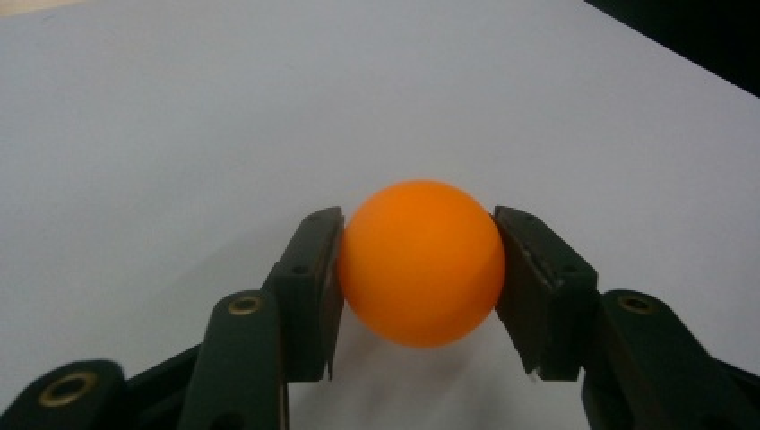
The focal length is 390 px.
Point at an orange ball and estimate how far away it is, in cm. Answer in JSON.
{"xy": [420, 258], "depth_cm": 7.4}
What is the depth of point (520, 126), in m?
0.195
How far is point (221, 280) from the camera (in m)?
0.124
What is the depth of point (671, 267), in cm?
16.1
